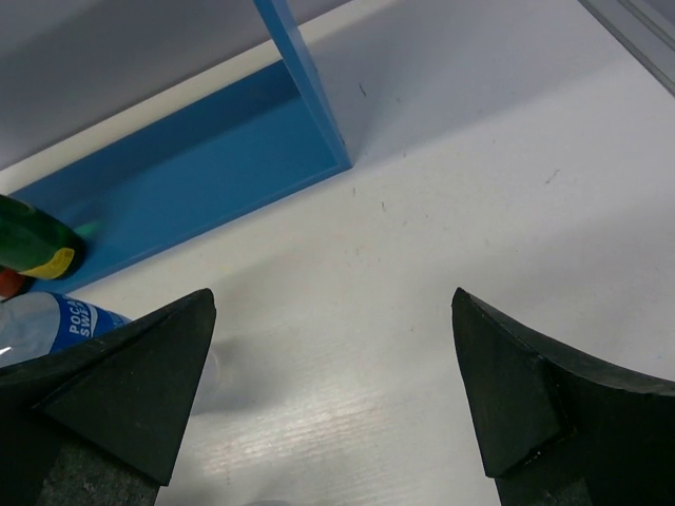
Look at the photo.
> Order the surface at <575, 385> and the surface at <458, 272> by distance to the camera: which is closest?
the surface at <575, 385>
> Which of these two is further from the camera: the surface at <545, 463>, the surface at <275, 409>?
the surface at <275, 409>
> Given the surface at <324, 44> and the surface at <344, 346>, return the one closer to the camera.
the surface at <344, 346>
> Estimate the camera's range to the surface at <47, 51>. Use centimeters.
49.9 cm
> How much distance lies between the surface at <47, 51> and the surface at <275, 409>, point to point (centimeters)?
50.7 cm
